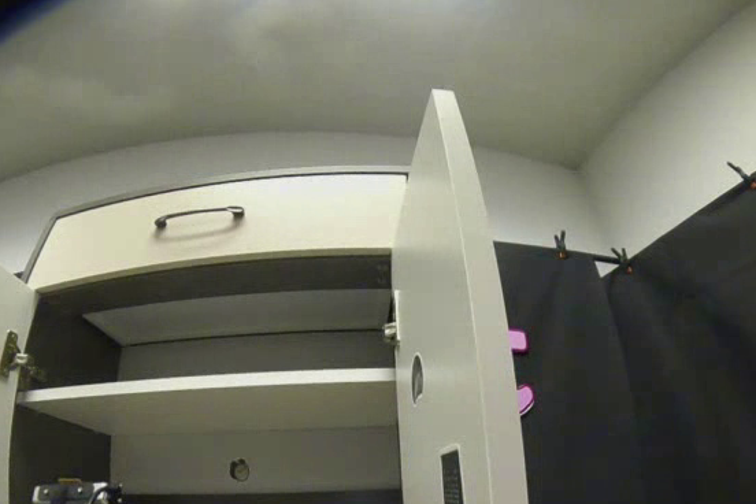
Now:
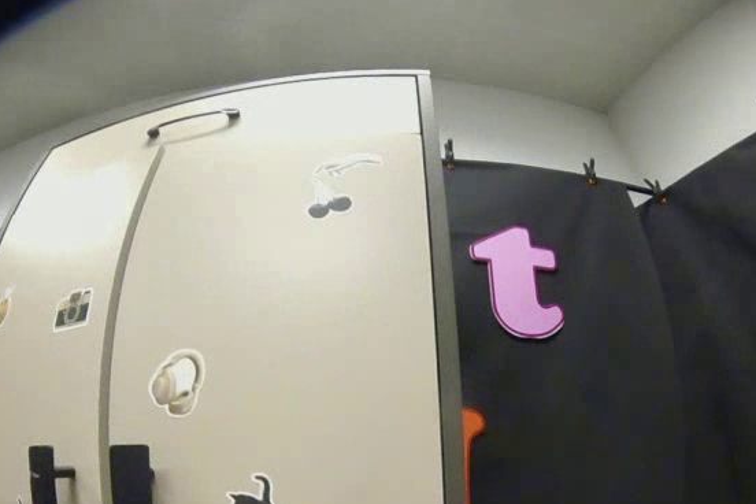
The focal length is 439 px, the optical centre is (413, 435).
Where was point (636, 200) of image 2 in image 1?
[603, 271]
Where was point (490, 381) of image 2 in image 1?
hidden
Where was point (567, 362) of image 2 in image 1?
[539, 435]
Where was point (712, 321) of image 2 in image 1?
[673, 389]
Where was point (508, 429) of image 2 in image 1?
hidden
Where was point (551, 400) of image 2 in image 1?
hidden
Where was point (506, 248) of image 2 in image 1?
hidden
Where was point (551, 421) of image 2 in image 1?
hidden
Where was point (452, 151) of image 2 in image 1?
hidden
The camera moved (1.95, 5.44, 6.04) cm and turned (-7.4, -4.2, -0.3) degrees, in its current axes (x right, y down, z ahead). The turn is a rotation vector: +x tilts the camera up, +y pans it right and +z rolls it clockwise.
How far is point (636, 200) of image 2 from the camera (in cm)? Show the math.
Match in image 1: (603, 271)
Lens distortion: too large to triangulate
Depth by eye ≈ 97.8 cm
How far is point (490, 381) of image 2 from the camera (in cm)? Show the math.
Match in image 1: hidden, so can't triangulate
Depth by eye ≈ 76.7 cm
